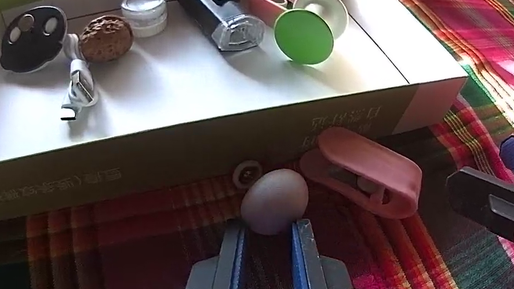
### Write the position of the small white wheel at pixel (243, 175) relative to the camera as x, y, z, in centimetres, using the axes x right, y down, z forward.
[-0.9, 1.4, 14.2]

### Estimate the offset from the camera to the pink clip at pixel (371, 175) in centimetres, expressed along x right, y down, z forward.
[3.8, 1.3, 12.6]

